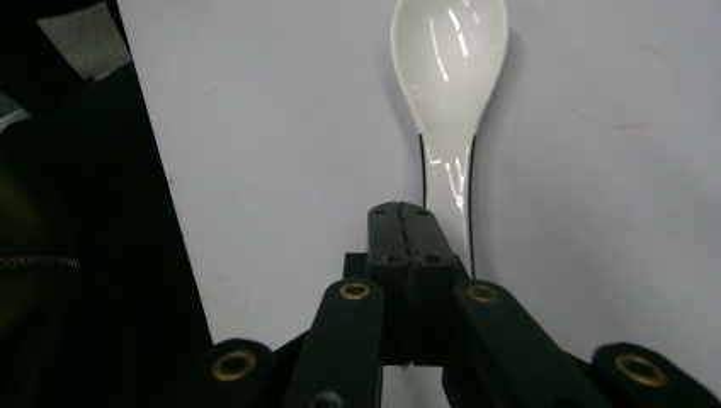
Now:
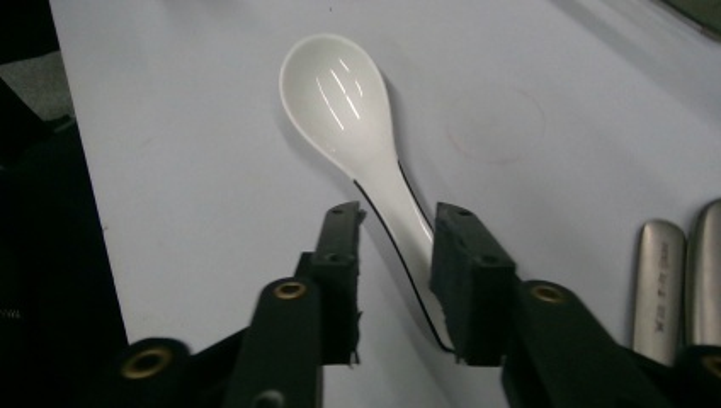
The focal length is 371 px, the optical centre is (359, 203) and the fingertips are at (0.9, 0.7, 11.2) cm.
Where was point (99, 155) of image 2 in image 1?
[160, 103]
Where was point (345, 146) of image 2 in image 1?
[435, 101]
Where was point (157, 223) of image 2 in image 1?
[228, 178]
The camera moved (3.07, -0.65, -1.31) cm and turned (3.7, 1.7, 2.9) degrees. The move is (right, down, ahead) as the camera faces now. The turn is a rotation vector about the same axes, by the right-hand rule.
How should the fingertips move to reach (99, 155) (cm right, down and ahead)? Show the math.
In image 1: (160, 103)
Lens distortion: small
Corrected for the turn = (160, 103) rotated by (-3.7, -1.7, -2.9) degrees = (144, 137)
Disparity in x = 144 − 99 = 45 px
Pixels from centre = 144 − 359 = -215 px
Depth = (focal length × move right − pixels from centre × move ahead) ÷ disparity = (371 × 3.07 − (-215) × (-1.31)) ÷ 45 = (1138.97 − 281.65) ÷ 45 = 857.32 ÷ 45 = 19.1 cm
Right of the camera ≈ -13.6 cm
Down from the camera ≈ -2.5 cm
From the fingertips = (right, down, depth) − fingertips = (-13.6, -2.5, 19.1) − (0.9, 0.7, 11.2) = (-14.5, -3.2, 7.9) cm
Would closing now pinch that exact spot? no
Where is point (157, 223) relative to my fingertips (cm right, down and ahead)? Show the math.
In image 1: (228, 178)
Lens distortion: small
Corrected for the turn = (228, 178) rotated by (-3.7, -1.7, -2.9) degrees = (215, 209)
Disparity in x = 215 − 157 = 58 px
Pixels from centre = 215 − 359 = -144 px
Depth = (focal length × move right − pixels from centre × move ahead) ÷ disparity = (371 × 3.07 − (-144) × (-1.31)) ÷ 58 = (1138.97 − 188.64) ÷ 58 = 950.33 ÷ 58 = 16.4 cm
Right of the camera = (x − centre x) × depth ÷ focal length = (157 − 359) × 16.4 ÷ 371 = -8.9 cm
Down from the camera = (y − centre y) × depth ÷ focal length = (223 − 203) × 16.4 ÷ 371 = 0.9 cm
From the fingertips = (right, down, depth) − fingertips = (-8.9, 0.9, 16.4) − (0.9, 0.7, 11.2) = (-9.8, 0.2, 5.2) cm
Would closing now pinch that exact spot? no
